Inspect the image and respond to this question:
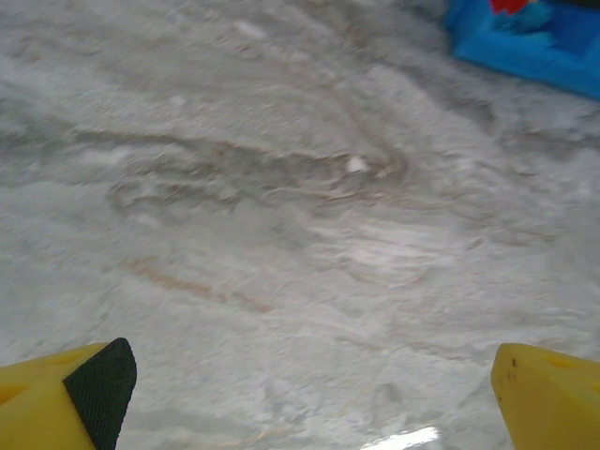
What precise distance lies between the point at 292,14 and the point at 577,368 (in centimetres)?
42.3

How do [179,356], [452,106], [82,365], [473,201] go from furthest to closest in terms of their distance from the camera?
1. [452,106]
2. [473,201]
3. [179,356]
4. [82,365]

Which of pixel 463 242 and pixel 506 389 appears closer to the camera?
pixel 506 389

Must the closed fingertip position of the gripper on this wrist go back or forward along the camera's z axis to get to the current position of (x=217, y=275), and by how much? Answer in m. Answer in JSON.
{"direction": "forward", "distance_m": 0.210}

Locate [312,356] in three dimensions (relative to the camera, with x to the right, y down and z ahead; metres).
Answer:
(0.007, 0.109, 0.305)

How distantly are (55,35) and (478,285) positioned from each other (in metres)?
0.459

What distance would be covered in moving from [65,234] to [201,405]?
0.545ft

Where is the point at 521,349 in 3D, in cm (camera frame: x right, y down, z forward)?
(4.9, 2.8, 8.2)

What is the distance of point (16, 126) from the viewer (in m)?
0.292

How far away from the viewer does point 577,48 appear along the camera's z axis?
425 mm

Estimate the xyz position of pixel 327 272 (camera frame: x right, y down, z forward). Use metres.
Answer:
(0.021, 0.042, 0.329)

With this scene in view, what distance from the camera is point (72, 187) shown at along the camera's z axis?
291mm

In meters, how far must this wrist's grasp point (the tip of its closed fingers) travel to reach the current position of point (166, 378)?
0.222

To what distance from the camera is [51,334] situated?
0.260 m

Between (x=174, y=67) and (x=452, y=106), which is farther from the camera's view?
(x=452, y=106)

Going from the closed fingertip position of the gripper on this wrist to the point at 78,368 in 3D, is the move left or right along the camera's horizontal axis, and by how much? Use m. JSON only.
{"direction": "left", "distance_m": 0.047}

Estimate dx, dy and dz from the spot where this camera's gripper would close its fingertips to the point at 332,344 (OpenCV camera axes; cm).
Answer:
(2.2, 6.6, 22.0)

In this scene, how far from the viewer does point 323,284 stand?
1.066 feet

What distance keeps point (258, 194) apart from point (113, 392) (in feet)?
0.837

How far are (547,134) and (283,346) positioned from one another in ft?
1.362

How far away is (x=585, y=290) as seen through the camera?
15.91 inches

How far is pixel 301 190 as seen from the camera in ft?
1.129

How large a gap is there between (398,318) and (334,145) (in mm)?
176

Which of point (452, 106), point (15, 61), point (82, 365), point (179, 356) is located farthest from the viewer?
point (452, 106)

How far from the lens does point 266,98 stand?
361 millimetres

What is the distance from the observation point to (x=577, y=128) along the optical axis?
1.558 ft
